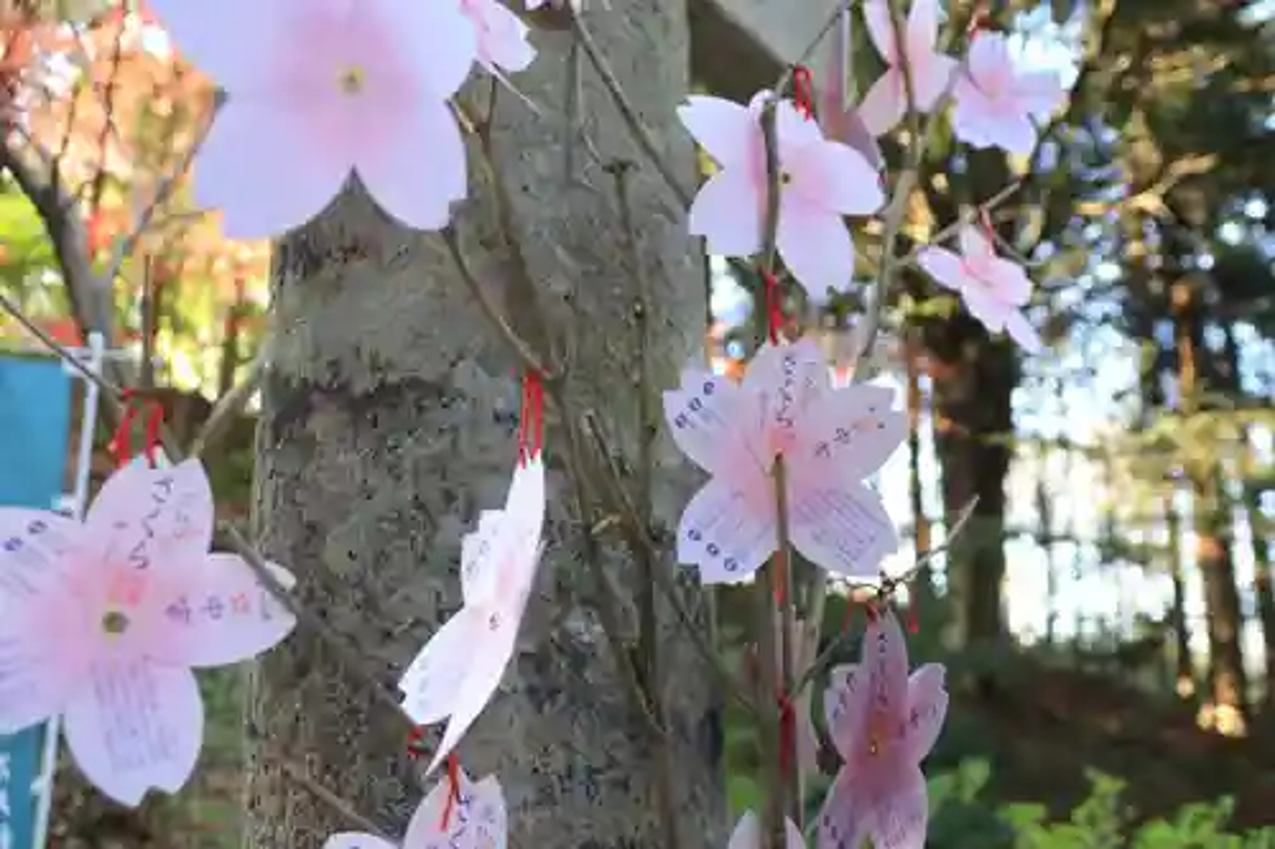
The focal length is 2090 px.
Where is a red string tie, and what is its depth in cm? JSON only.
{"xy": [531, 416], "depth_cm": 77.9}
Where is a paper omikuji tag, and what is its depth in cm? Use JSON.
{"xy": [480, 615], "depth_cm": 68.2}
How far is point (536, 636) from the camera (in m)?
0.845
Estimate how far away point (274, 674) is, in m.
0.864
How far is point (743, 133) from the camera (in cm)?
83.3
